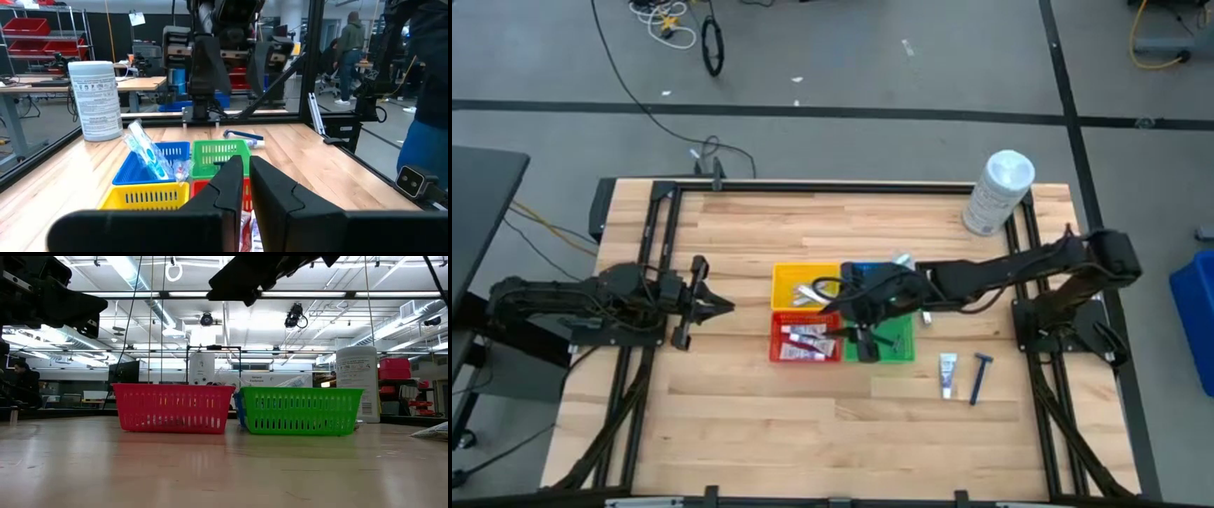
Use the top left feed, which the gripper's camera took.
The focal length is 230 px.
Compute the depth of the white cylindrical container at (98, 99) in camera coordinates.
a: 60 cm b: 32 cm
=> a
I'd like the real length of the white cylindrical container at (98, 99), please.
a: 21 cm b: 14 cm c: 9 cm d: 6 cm
=> a
What depth does the camera see the packaged toothbrush at (145, 148) at?
a: 42 cm b: 5 cm c: 20 cm d: 10 cm
=> a
